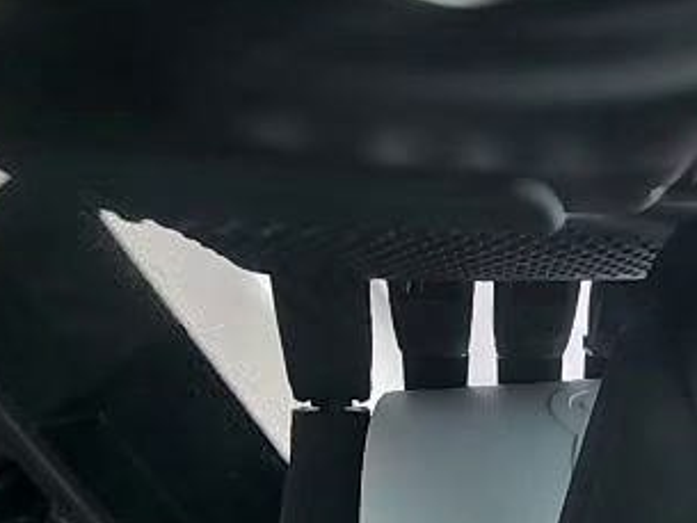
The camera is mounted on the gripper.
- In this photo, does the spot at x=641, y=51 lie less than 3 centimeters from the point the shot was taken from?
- no
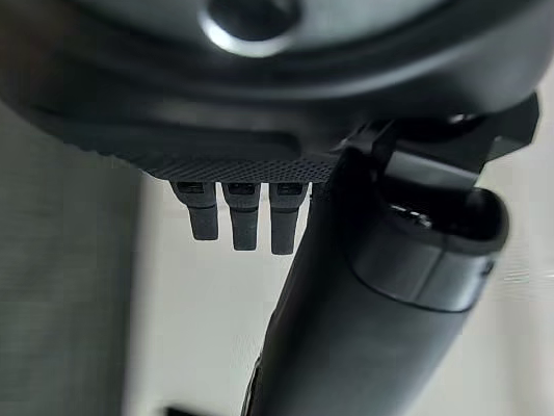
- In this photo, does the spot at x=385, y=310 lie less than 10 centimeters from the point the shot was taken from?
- yes
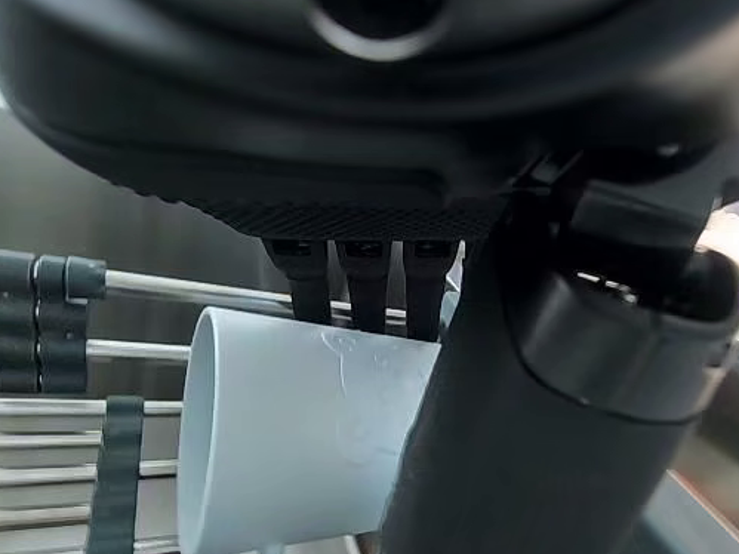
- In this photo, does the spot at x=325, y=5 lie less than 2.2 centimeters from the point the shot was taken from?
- no
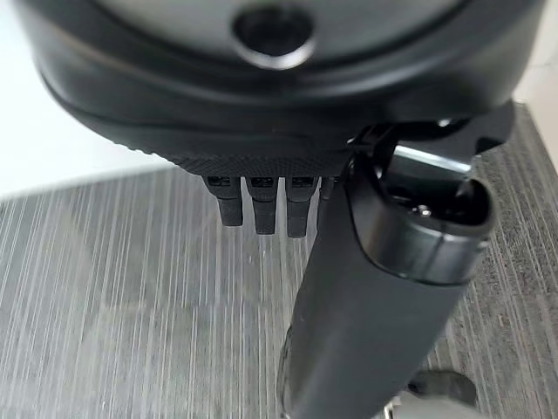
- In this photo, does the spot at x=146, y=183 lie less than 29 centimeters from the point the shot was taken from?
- no
